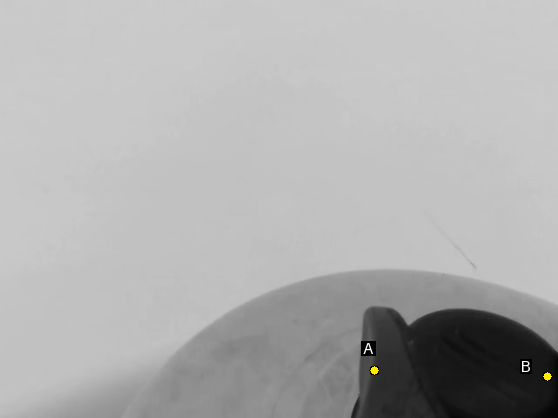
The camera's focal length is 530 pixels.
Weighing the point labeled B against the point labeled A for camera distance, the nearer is the point labeled A.
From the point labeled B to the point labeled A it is 48 millimeters.
